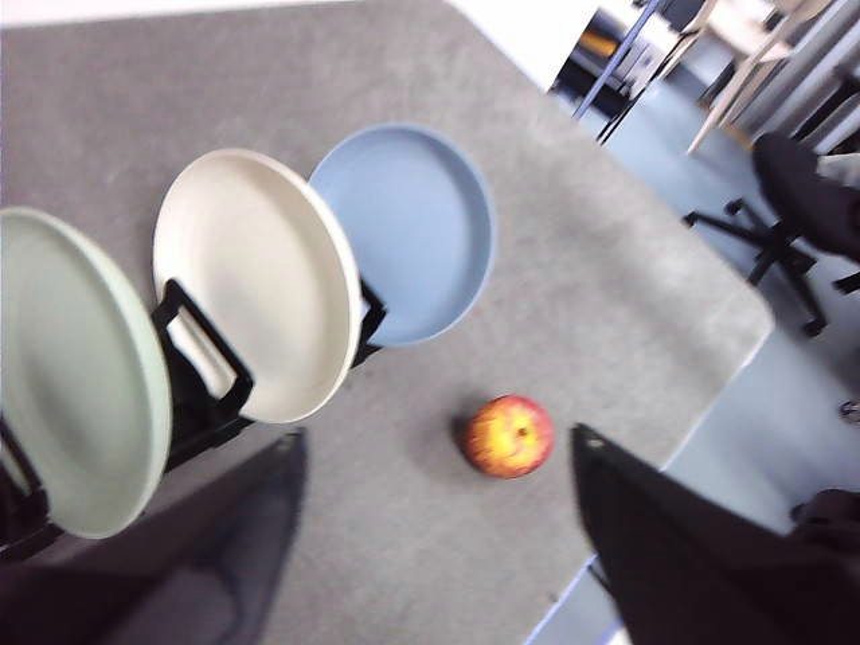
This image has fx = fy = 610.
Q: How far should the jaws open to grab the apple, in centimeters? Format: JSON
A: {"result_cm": 7.6}
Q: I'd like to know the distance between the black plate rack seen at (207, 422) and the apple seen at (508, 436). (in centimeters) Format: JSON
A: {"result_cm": 24.4}
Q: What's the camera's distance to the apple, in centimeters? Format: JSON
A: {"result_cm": 52.2}
